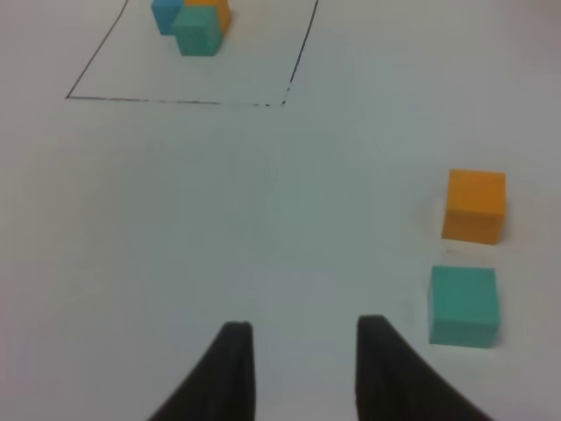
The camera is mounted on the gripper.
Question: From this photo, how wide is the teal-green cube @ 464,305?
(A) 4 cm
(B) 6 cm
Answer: A

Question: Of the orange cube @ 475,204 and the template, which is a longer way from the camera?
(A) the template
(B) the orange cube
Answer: A

